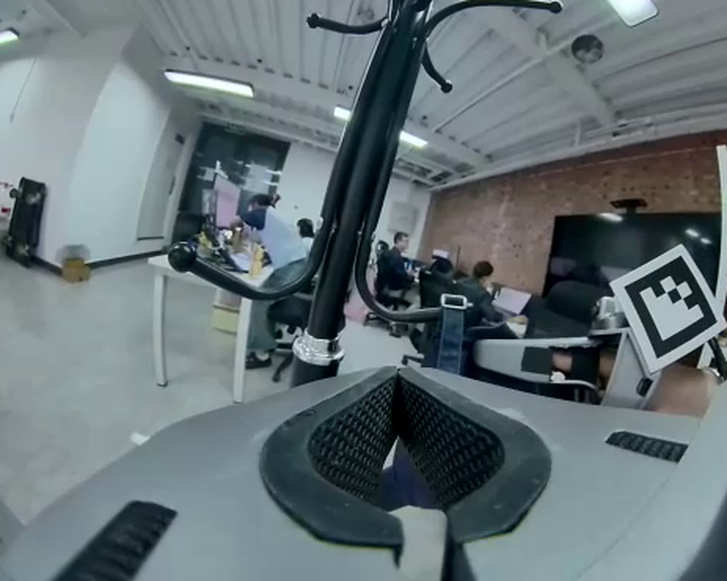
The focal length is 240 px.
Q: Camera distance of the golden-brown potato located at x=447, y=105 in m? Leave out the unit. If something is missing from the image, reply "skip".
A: skip
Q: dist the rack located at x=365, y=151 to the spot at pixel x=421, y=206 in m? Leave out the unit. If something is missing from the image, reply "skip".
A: 4.73
